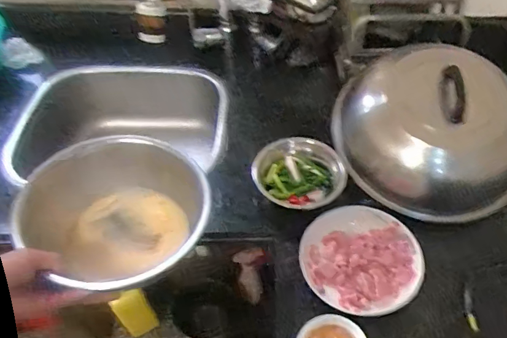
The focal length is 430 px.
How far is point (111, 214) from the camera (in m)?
0.512
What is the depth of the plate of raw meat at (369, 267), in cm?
67.1
